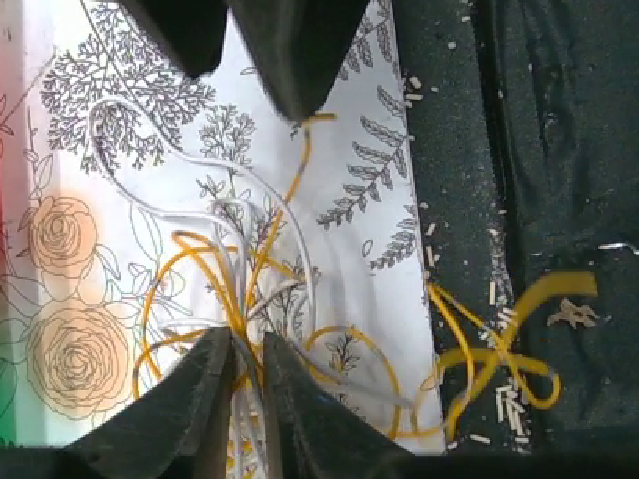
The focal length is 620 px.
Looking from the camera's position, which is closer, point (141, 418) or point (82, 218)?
point (141, 418)

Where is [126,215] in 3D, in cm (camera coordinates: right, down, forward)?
(-6.3, -0.8, 19.4)

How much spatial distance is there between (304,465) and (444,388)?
12.1 centimetres

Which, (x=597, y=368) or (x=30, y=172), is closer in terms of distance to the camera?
(x=597, y=368)

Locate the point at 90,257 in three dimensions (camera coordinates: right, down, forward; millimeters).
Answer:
(-75, 6, 195)

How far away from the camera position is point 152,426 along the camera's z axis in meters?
0.083

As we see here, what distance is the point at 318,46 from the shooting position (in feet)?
0.370

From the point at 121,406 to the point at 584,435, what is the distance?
0.139m

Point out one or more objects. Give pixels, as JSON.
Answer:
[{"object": "cables", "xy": [235, 274]}]

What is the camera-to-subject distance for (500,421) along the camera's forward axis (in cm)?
18.2

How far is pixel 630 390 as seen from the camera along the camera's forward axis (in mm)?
177

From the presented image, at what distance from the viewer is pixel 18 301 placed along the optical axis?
19.8 centimetres

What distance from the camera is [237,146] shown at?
190 millimetres

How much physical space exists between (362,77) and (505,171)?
0.050 m

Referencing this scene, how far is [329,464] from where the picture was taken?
71 millimetres

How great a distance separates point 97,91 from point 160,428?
0.147m

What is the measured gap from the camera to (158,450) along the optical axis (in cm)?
7.4

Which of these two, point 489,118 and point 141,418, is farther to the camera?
point 489,118
